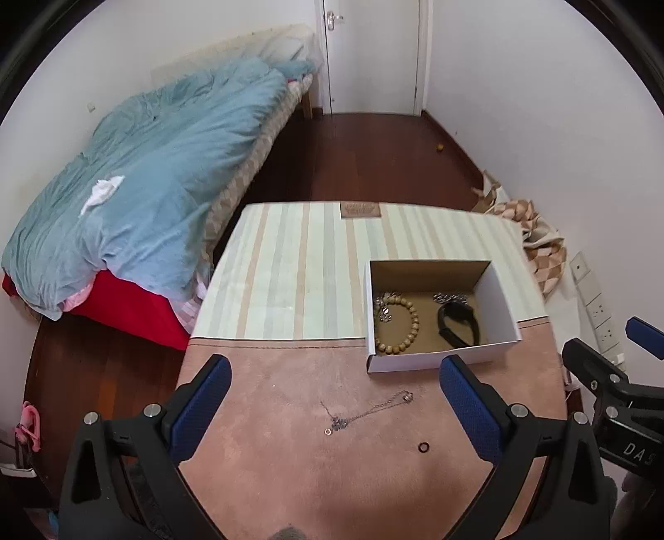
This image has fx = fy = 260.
From the viewpoint of this photo, the open white cardboard box at (x=492, y=309) is 0.294 meters away.
The open white cardboard box at (x=492, y=309) and the blue duvet at (x=145, y=175) are 0.618 meters apart.
Checking the pink cloth at (x=332, y=477) against the point at (x=129, y=399), the farther from the camera turns out to be the point at (x=129, y=399).
Out of the point at (x=155, y=366) and the blue duvet at (x=145, y=175), closest to the camera is the blue duvet at (x=145, y=175).
The estimated distance from the striped cloth at (x=299, y=266) to the pink cloth at (x=332, y=477) is 0.305 meters.
The nearer to the camera, of the point at (x=193, y=389) and the striped cloth at (x=299, y=266), is the point at (x=193, y=389).
The camera depth at the point at (x=233, y=101) is 0.658 meters.
